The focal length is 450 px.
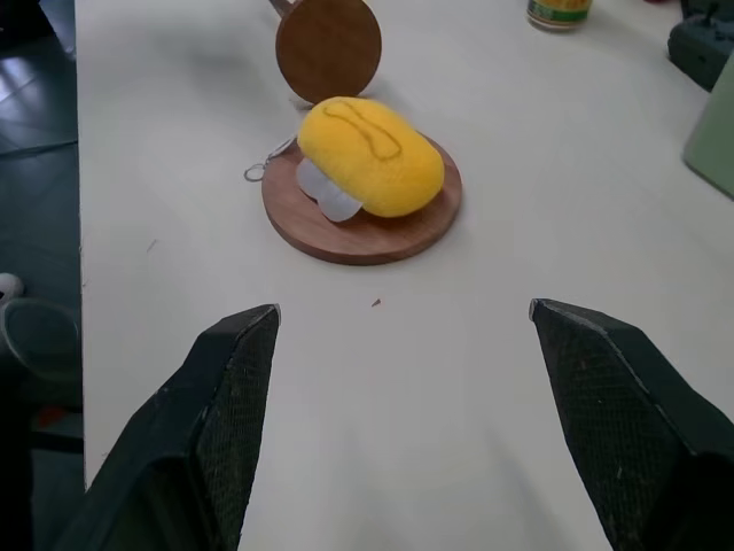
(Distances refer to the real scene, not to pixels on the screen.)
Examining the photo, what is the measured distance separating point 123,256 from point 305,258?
0.116 metres

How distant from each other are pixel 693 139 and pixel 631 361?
1.150 ft

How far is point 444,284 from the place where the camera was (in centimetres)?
27.3

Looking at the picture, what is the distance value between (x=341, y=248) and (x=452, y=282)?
0.070 meters

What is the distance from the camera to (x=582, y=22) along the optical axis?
1.547 feet

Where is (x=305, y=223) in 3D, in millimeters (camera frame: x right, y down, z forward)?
(-35, -33, 289)

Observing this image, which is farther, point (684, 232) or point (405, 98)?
point (405, 98)

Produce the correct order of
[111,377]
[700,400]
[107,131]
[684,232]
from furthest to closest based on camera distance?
[107,131], [684,232], [111,377], [700,400]

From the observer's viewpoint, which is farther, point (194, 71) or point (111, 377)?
point (194, 71)

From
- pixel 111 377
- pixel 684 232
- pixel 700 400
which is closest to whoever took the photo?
pixel 700 400

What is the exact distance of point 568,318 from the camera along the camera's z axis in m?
0.086

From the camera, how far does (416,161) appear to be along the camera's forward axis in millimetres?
269

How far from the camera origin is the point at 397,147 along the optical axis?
0.268m

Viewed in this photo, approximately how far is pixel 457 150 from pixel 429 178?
9.3cm

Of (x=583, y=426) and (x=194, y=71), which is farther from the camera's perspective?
(x=194, y=71)

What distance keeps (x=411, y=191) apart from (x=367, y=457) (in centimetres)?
14.9

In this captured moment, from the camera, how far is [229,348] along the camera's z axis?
0.244 ft

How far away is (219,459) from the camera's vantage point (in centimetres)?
6.5

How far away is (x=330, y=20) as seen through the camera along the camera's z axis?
1.113ft

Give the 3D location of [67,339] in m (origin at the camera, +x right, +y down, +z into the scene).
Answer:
(-0.273, 0.060, 0.417)

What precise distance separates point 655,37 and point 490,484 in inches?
20.28

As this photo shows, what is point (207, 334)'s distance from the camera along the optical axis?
0.079 m

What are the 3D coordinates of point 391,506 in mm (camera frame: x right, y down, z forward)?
(13, 98, 190)
